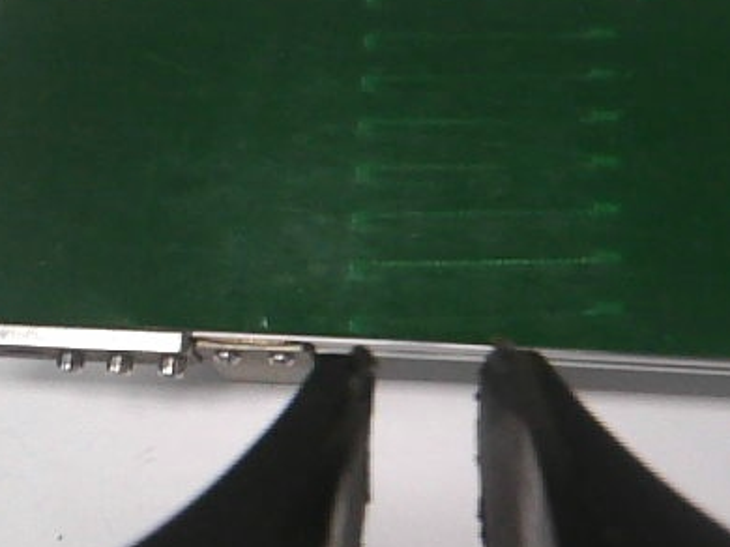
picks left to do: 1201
How much is the distance from the spot at (77, 519) to the belt at pixel (483, 111) in cm? Just the number. -> 19.1
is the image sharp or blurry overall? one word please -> blurry
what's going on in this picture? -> two gripper fingers point at the metal edge of a flat green surface that looks like a conveyor belt, with a pale area below it.
If you measured straight from the spot at (448, 319) to the spot at (560, 353) with a ruler, what would you get in cm? Just the number. -> 3.3
Which sits further from the lens, the spot at (448, 319) or the spot at (77, 519)? -> spot at (77, 519)
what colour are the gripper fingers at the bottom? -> black or very dark
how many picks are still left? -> 1201 picks
The spot at (425, 192) to the spot at (313, 10), how far in cm? Just the number. -> 7.1
